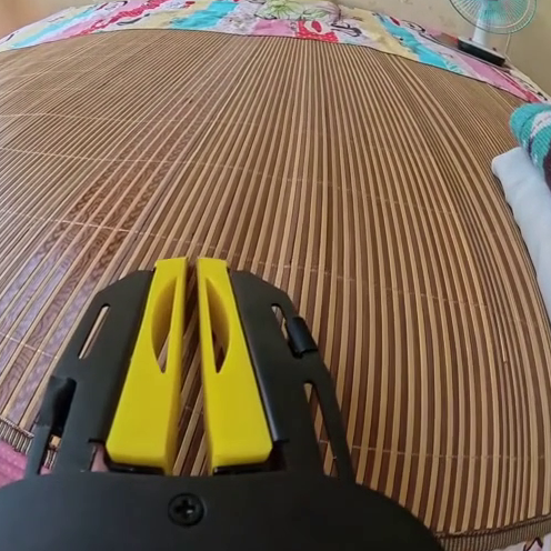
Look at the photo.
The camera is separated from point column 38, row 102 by 31.1 centimeters.
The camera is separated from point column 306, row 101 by 34.5 centimeters.
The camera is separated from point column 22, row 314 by 13.7 centimeters.
